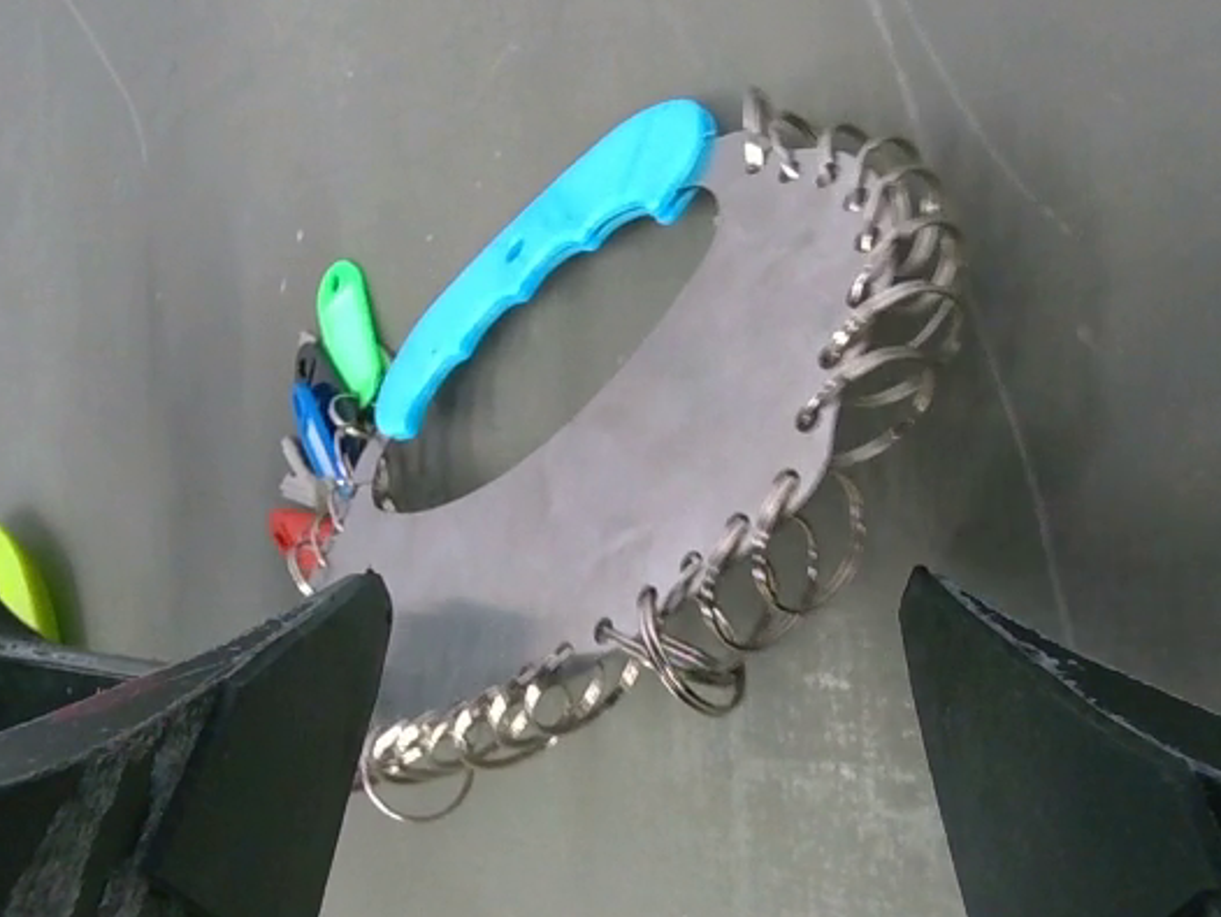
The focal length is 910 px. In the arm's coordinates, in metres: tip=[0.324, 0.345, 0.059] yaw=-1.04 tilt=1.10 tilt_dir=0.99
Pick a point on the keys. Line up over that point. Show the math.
Keys: pixel (309, 439)
Where the gripper would land: (658, 592)
Offset right in the image ≈ -0.154 m
Offset up in the image ≈ 0.035 m
Image right, in the arm's axes = (cos(yaw), sin(yaw)) = (cos(-1.04), sin(-1.04)) = (0.506, -0.862)
Image up, in the arm's axes = (-sin(yaw), cos(yaw)) = (0.862, 0.506)
Move = offset right × image right + offset up × image up = -0.154 × (0.506, -0.862) + 0.035 × (0.862, 0.506) = (-0.048, 0.150) m
Goal = tip + move = (0.324, 0.345) + (-0.048, 0.150) = (0.276, 0.495) m
Length of the move = √((-0.048)² + 0.150²) = 0.157 m
Lined up before the move (within 0.02 m)? 0.157 ≥ 0.02, so no
